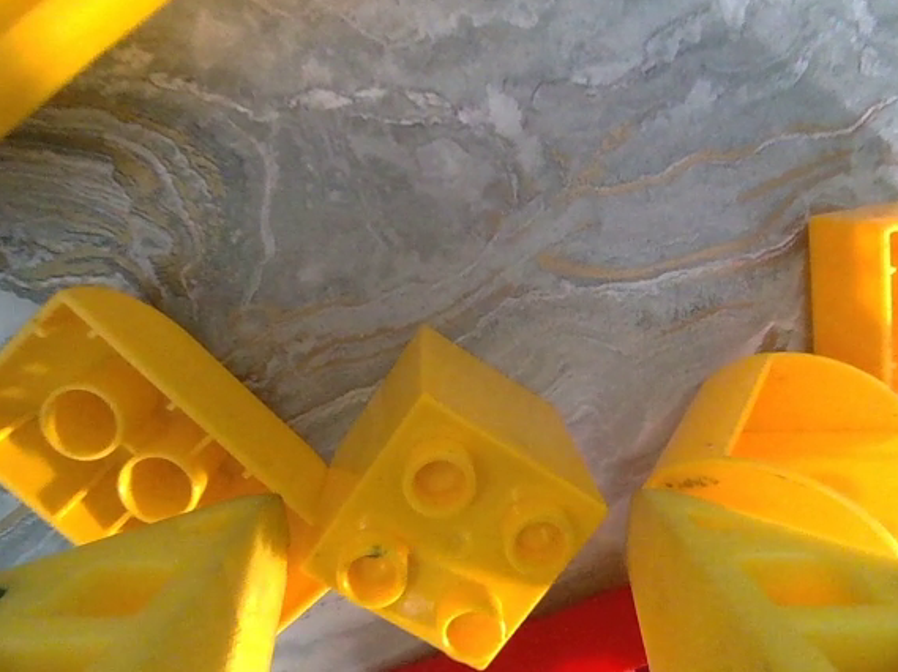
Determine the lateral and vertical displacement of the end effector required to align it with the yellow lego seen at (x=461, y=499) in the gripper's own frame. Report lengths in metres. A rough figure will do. 0.00 m to the right and 0.01 m up in the gripper frame.
